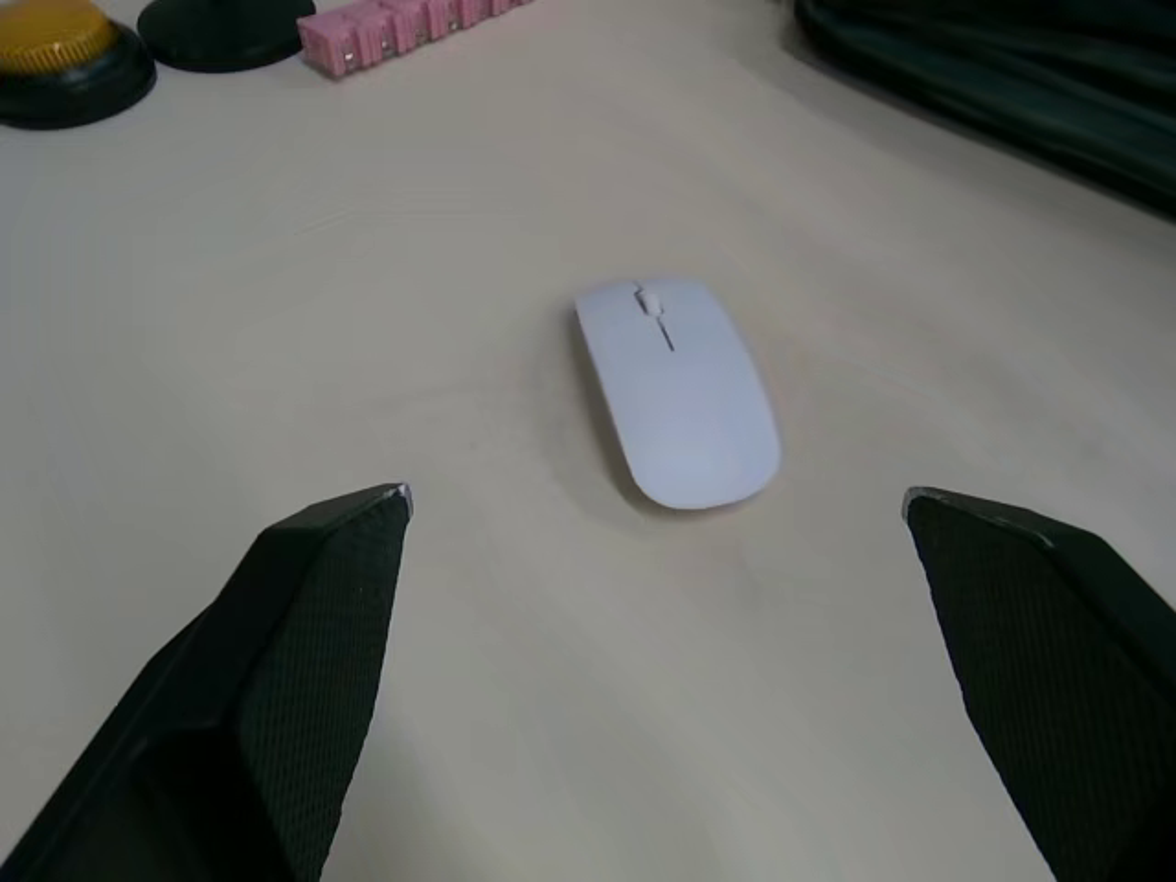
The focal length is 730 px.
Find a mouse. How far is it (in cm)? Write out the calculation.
Pixel: (675, 392)
Endpoints: (611, 415), (753, 366)
Span in the image = √((753 - 611)² + (415 - 366)²) = 150 px
Physical span ≈ 5.7 cm
Distance = focal length · physical span / span in the image = 730 · 5.7 / 150 = 27.7 cm
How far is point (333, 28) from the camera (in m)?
0.396
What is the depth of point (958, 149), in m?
0.375
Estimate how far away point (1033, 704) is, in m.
0.073
